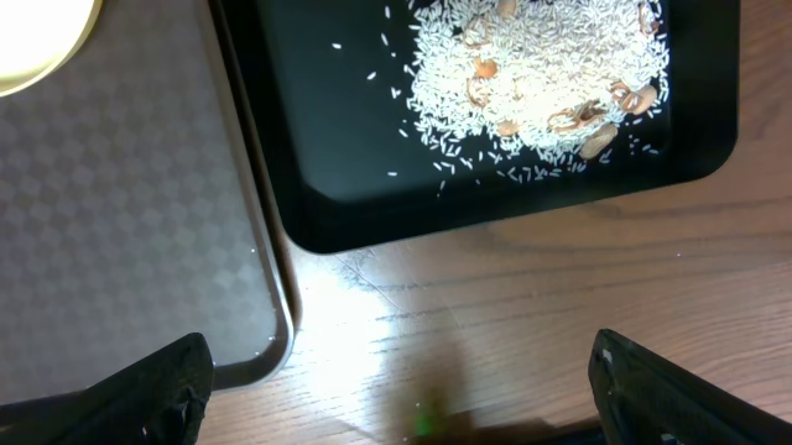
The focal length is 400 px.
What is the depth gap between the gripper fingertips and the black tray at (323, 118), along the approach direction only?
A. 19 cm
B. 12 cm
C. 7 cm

A. 19 cm

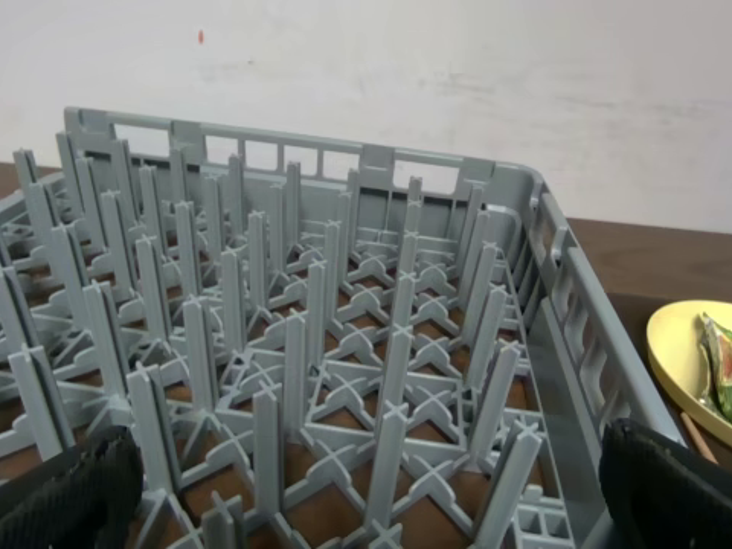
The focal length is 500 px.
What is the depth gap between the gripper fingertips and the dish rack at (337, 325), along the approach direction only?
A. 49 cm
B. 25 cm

B. 25 cm

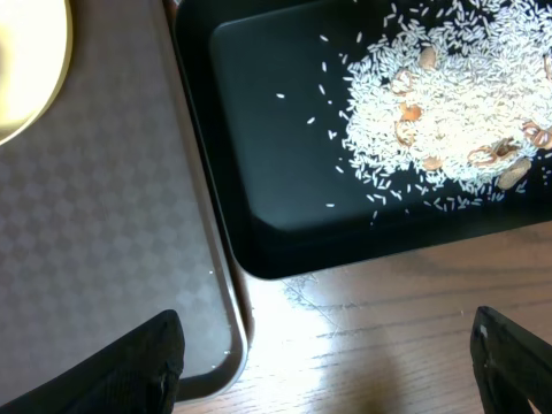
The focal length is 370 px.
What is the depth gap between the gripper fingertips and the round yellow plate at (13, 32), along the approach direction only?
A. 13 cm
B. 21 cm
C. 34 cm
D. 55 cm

B. 21 cm

